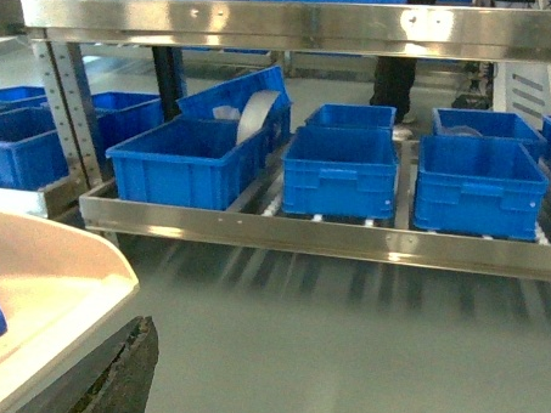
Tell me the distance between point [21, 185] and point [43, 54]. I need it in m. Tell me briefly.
Approximately 0.40 metres.

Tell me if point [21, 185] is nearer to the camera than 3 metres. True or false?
true

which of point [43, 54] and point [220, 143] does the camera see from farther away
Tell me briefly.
Probably point [220, 143].

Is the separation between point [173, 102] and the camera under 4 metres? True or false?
true

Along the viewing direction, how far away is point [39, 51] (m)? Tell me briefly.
Somewhere near 1.40 metres.

